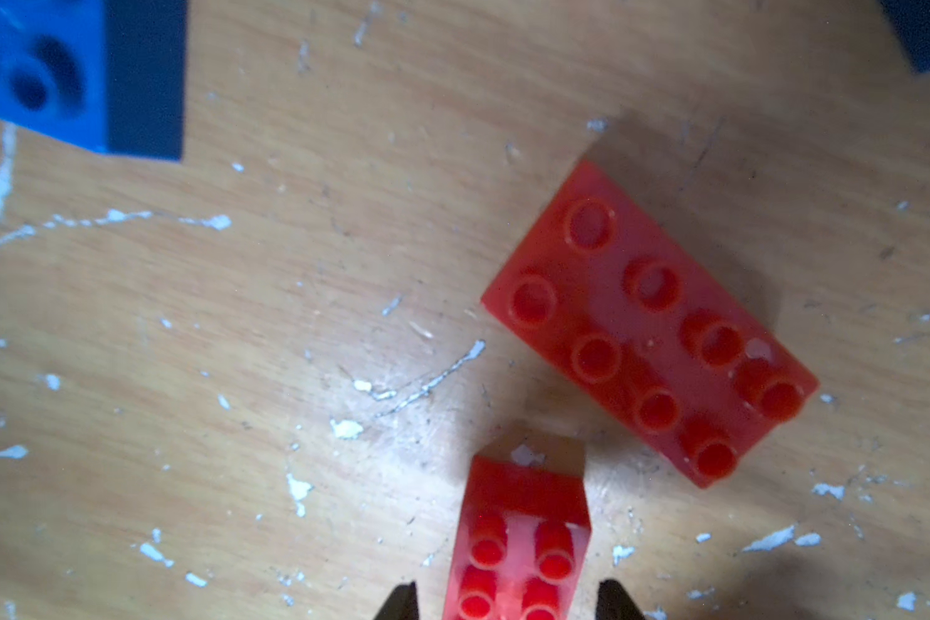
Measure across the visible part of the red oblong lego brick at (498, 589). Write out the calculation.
True size ≈ 3.1 cm
Opposite edges: (449, 579), (571, 604)
Size in pixels = √((571 − 449)² + (604 − 579)²) = 125 px
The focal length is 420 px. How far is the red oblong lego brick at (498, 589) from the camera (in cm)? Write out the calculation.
Depth = focal length × true size ÷ size in pixels = 420 × 3.1 ÷ 125 = 10.4 cm
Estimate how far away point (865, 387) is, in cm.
10.2
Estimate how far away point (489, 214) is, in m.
0.095
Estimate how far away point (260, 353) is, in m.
0.110
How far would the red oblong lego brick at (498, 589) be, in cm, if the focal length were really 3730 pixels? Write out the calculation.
Depth = focal length × true size ÷ size in pixels = 3730 × 3.1 ÷ 125 = 92.5 cm
